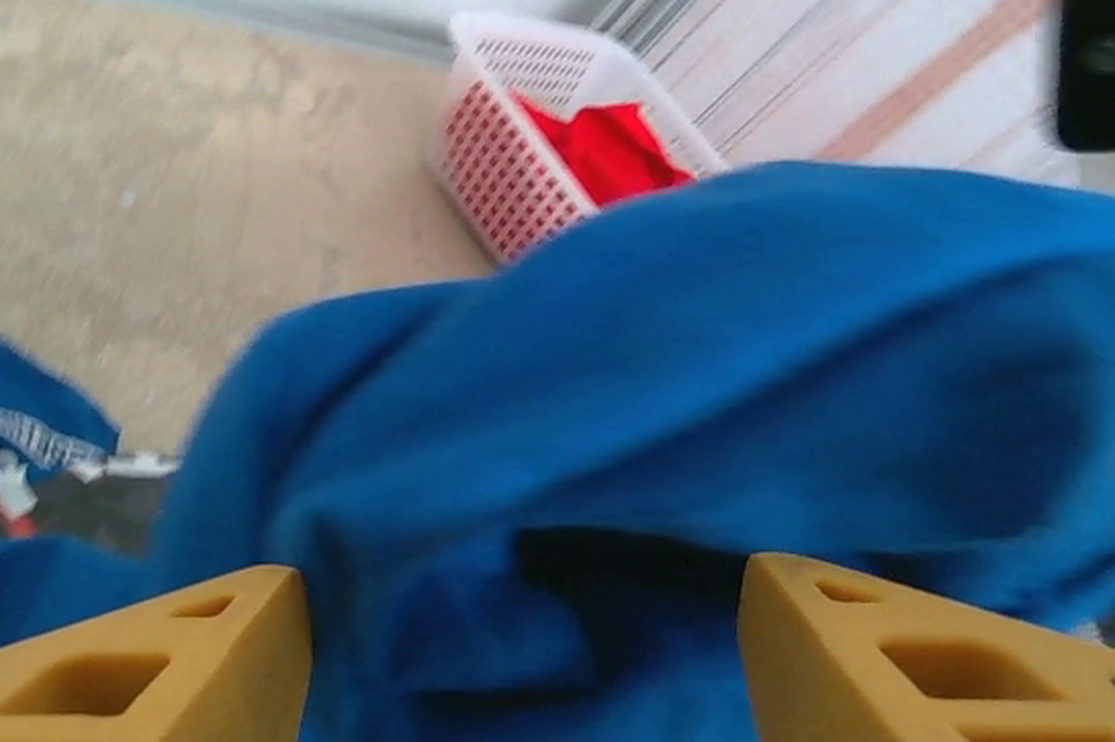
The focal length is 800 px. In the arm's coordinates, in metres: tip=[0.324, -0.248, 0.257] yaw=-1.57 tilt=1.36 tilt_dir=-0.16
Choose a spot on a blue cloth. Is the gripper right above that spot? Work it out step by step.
Blue cloth: pixel (890, 371)
Going straight down, the gripper lands at: (470, 625)
Offset right in the image ≈ 0.024 m
Offset up in the image ≈ 0.018 m
Image right, in the arm's axes = (cos(yaw), sin(yaw)) = (cos(-1.57), sin(-1.57)) = (0.001, -1.000)
Image up, in the arm's axes = (-sin(yaw), cos(yaw)) = (1.000, 0.001)
Move = offset right × image right + offset up × image up = 0.024 × (0.001, -1.000) + 0.018 × (1.000, 0.001) = (0.018, -0.024) m
Target = tip + move = (0.324, -0.248) + (0.018, -0.024) = (0.342, -0.272) m
Length of the move = √(0.018² + (-0.024)²) = 0.030 m
Lined up (within 0.02 m)? 0.030 ≥ 0.02, so no
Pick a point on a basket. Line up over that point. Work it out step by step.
Basket: pixel (508, 180)
Going straight down, the gripper lands at: (470, 625)
Offset right in the image ≈ 0.115 m
Offset up in the image ≈ 0.401 m
Image right, in the arm's axes = (cos(yaw), sin(yaw)) = (cos(-1.57), sin(-1.57)) = (0.001, -1.000)
Image up, in the arm's axes = (-sin(yaw), cos(yaw)) = (1.000, 0.001)
Move = offset right × image right + offset up × image up = 0.115 × (0.001, -1.000) + 0.401 × (1.000, 0.001) = (0.401, -0.115) m
Target = tip + move = (0.324, -0.248) + (0.401, -0.115) = (0.725, -0.363) m
Length of the move = √(0.401² + (-0.115)²) = 0.417 m
Lined up before the move (within 0.02 m)? 0.417 ≥ 0.02, so no
